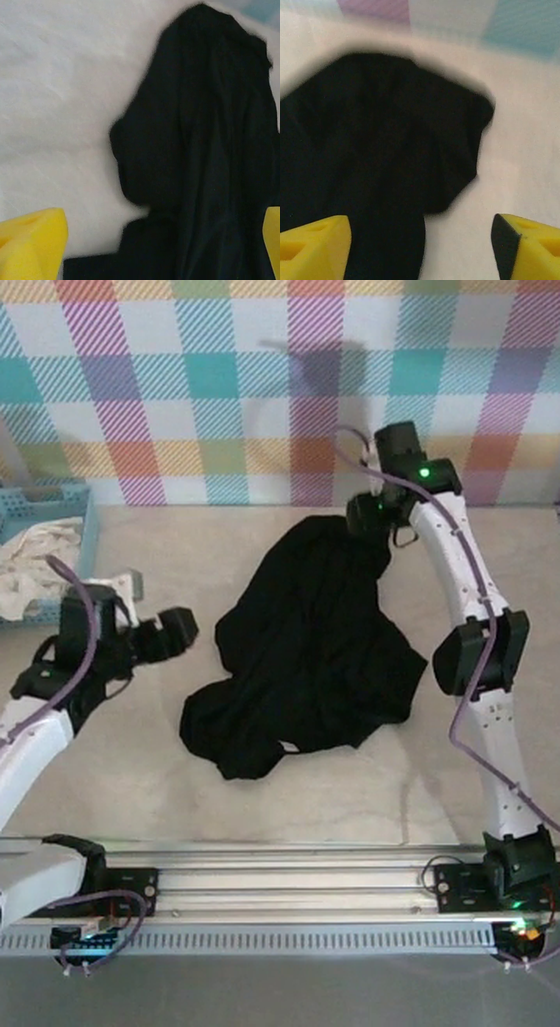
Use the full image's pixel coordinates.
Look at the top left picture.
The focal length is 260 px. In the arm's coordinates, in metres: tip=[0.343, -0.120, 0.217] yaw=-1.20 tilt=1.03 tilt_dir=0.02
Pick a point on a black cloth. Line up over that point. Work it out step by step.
Black cloth: pixel (219, 142)
Spot straight below the gripper: (64, 244)
Offset right in the image ≈ 0.176 m
Offset up in the image ≈ 0.127 m
Image right, in the arm's axes = (cos(yaw), sin(yaw)) = (cos(-1.20), sin(-1.20)) = (0.362, -0.932)
Image up, in the arm's axes = (-sin(yaw), cos(yaw)) = (0.932, 0.362)
Move = offset right × image right + offset up × image up = 0.176 × (0.362, -0.932) + 0.127 × (0.932, 0.362) = (0.182, -0.118) m
New position = tip + move = (0.343, -0.120) + (0.182, -0.118) = (0.525, -0.238) m
Distance to move = √(0.182² + (-0.118)²) = 0.217 m
Lined up already (within 0.02 m)? 0.217 ≥ 0.02, so no
